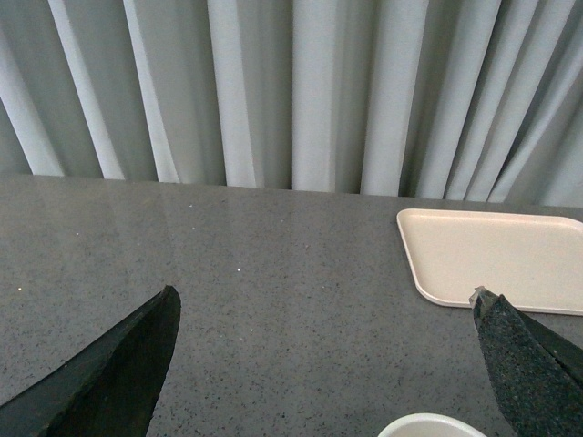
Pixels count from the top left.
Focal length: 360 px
**Does the surface at (169, 293) lie farther from the camera than the surface at (195, 238)? Yes or no?**
no

**From this vantage point, how far off is the surface at (501, 49)?**
roughly 0.513 metres

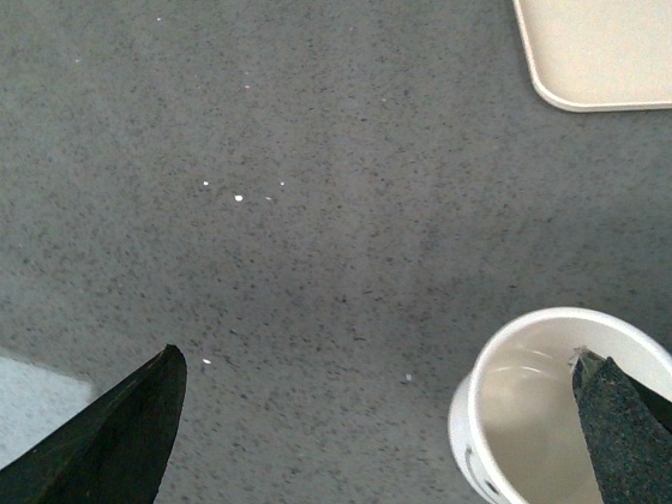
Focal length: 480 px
**From this vantage point, how far off is the surface at (184, 352)?**
roughly 0.296 metres

